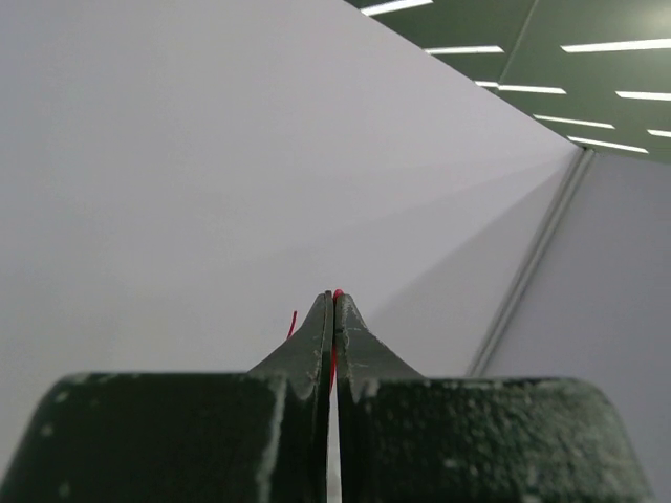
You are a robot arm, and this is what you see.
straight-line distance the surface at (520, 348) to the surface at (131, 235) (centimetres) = 86.8
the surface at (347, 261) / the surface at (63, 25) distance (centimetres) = 51.8
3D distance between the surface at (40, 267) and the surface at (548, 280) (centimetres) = 98.0
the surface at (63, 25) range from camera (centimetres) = 45.6
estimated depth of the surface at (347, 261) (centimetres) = 75.6
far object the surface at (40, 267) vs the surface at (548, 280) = surface at (548, 280)
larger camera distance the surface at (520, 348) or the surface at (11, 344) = surface at (520, 348)
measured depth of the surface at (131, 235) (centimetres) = 57.7
